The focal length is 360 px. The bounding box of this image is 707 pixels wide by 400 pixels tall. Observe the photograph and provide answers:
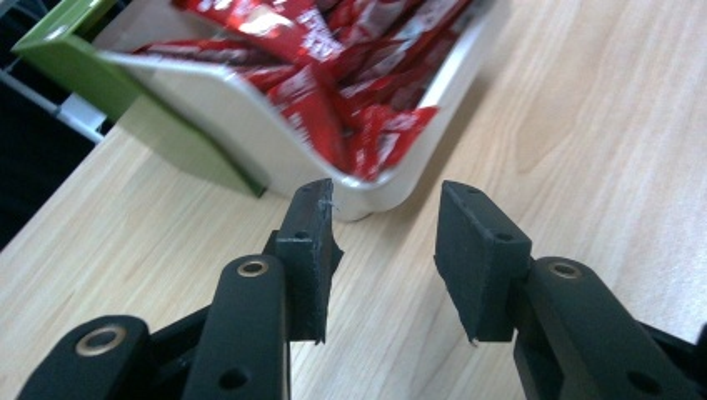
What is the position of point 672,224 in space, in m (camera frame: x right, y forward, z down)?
(0.116, 0.131, 0.009)

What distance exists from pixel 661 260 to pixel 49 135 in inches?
87.10

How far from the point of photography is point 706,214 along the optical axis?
0.128 m

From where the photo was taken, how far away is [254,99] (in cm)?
10.6

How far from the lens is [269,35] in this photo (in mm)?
193

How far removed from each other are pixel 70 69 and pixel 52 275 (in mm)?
228

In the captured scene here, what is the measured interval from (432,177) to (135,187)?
284mm

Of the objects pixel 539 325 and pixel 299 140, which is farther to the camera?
pixel 299 140

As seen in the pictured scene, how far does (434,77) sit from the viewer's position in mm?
160

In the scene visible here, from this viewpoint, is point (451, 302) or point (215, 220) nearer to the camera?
point (451, 302)

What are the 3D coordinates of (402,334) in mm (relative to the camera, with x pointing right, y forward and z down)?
(21, 155, 57)

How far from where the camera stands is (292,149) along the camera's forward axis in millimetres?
131

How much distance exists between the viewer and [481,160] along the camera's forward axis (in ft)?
0.595

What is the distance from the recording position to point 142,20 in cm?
18.4

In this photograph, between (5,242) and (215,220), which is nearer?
(215,220)

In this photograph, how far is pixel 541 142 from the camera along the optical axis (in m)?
0.171
